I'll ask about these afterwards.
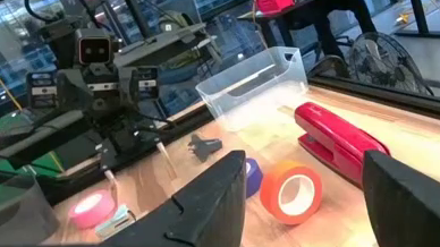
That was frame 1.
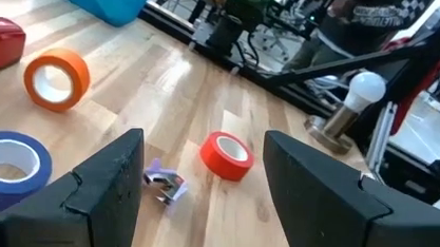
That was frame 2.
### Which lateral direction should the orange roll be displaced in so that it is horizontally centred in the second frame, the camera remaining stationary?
Right.

